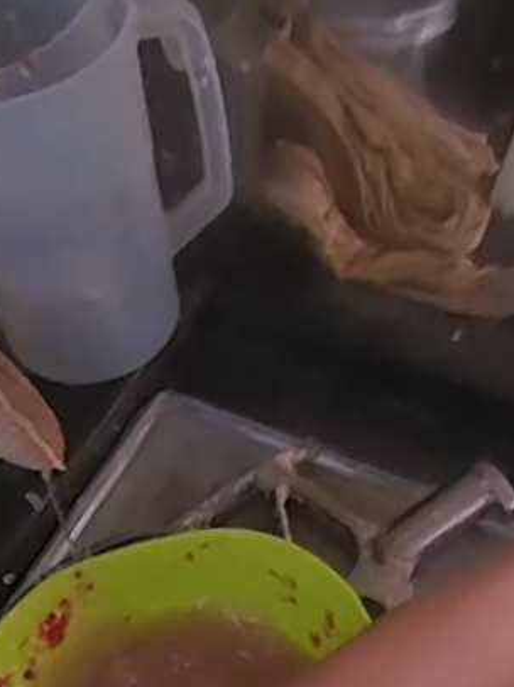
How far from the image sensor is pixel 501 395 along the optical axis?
69.7 centimetres

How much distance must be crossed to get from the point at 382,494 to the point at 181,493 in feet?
0.478

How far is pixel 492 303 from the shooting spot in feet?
2.363

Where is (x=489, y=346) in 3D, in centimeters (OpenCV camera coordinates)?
(17.0, 0.2, 70.5)

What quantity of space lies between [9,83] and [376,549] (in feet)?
1.150

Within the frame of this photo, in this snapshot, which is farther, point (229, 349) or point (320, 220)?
point (229, 349)

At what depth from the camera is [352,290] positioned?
710 mm

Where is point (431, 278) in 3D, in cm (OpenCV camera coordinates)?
(13.0, -4.8, 72.3)

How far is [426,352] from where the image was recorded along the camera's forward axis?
2.342 ft

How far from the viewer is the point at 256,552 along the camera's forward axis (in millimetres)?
538

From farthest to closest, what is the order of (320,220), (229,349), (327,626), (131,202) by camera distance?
(229,349)
(320,220)
(131,202)
(327,626)

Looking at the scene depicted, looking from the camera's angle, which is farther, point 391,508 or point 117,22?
point 391,508

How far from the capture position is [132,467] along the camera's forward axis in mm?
713

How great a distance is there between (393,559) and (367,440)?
195mm

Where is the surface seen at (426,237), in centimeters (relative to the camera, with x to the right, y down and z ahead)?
(12.9, -8.0, 73.9)

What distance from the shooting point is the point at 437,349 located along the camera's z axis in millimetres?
712

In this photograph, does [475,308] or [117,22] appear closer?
[117,22]

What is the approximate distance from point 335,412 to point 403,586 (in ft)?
0.711

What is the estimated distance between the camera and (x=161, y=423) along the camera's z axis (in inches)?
28.77

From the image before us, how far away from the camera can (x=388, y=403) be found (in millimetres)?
751

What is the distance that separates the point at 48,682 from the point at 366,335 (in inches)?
13.35

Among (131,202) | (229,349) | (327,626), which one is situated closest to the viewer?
(327,626)

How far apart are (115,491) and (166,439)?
57 mm
